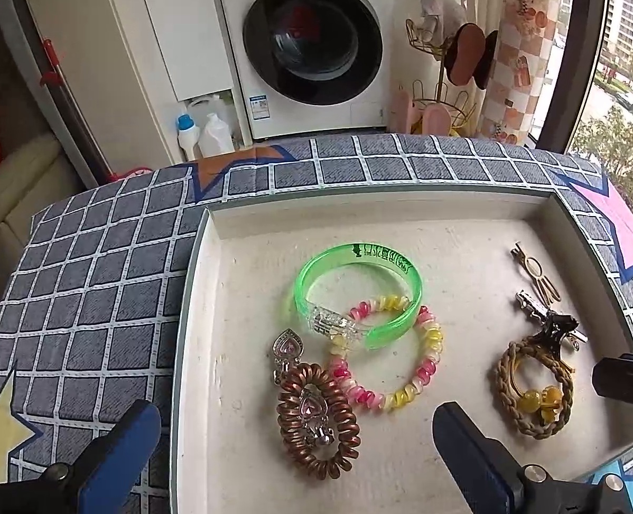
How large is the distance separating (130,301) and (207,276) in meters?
0.071

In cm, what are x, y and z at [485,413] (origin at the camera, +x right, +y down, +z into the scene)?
(9.8, 8.4, 15.1)

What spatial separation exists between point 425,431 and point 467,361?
1.97 inches

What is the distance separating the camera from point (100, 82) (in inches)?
27.50

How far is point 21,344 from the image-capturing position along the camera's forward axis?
19.7 centimetres

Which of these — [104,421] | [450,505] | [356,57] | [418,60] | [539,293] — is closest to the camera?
[450,505]

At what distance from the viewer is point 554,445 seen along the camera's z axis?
132 mm

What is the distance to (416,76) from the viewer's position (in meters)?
1.133

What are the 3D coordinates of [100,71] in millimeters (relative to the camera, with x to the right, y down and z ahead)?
(-593, -570, 677)

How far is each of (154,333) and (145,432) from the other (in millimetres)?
126

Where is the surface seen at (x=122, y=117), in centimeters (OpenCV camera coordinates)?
(-58.1, -46.0, 81.8)

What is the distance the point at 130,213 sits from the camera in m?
0.283

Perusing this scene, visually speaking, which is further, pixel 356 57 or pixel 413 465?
pixel 356 57

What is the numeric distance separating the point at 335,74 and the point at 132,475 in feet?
3.840

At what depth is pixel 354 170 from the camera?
0.291 meters

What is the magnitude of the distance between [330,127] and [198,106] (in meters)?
0.546

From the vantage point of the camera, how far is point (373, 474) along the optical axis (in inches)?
5.38

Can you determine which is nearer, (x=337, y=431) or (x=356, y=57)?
(x=337, y=431)

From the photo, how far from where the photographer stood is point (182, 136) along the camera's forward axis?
1.096 m

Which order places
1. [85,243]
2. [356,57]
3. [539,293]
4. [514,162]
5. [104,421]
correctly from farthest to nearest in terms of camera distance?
[356,57], [514,162], [85,243], [539,293], [104,421]

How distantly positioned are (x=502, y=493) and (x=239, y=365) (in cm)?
15.6

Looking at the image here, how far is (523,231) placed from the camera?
23.9 cm
